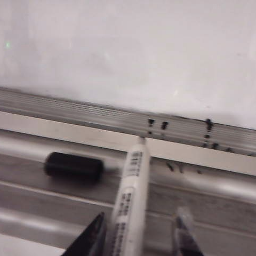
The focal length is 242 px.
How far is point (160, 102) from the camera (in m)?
0.153
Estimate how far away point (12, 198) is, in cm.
13.5
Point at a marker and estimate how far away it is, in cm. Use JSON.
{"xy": [130, 205], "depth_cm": 9.8}
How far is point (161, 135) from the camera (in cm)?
16.1
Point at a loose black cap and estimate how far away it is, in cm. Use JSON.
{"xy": [74, 165], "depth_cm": 15.0}
